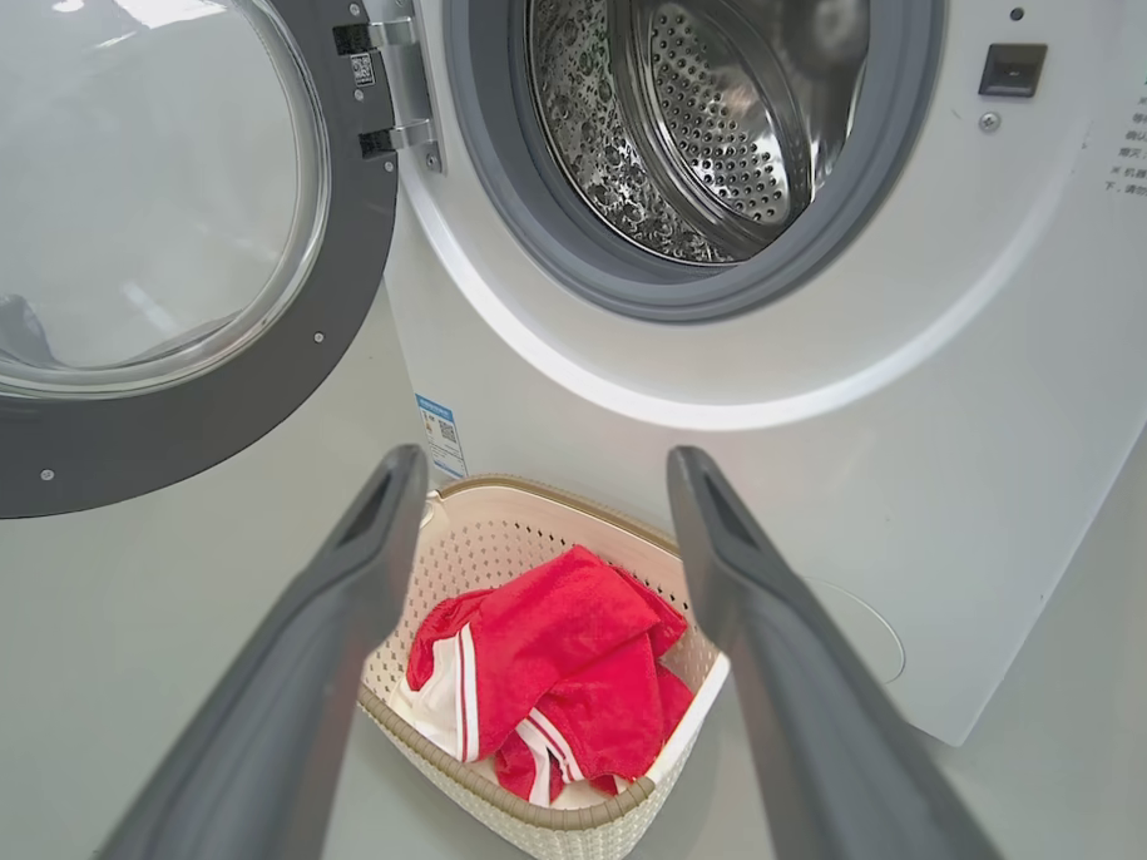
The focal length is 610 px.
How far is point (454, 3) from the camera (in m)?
0.416
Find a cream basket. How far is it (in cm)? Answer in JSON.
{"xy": [503, 523], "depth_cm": 57.1}
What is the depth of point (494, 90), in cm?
45.7
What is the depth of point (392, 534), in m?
0.098
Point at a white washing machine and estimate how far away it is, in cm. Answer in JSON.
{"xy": [804, 206], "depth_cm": 35.9}
